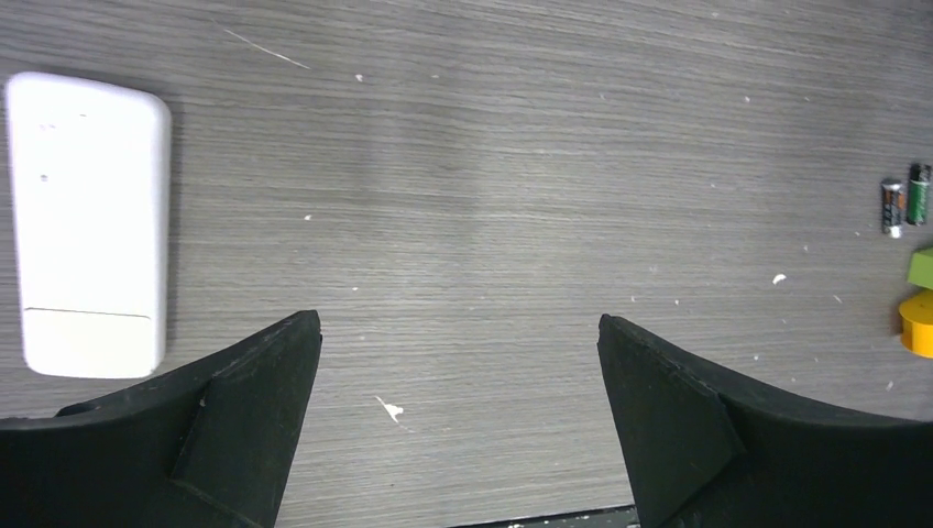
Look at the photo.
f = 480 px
The white remote control at 88,127 — how long is it? Use a full sentence.
Answer:
Along its longest axis, the white remote control at 88,127 measures 5.2 inches.
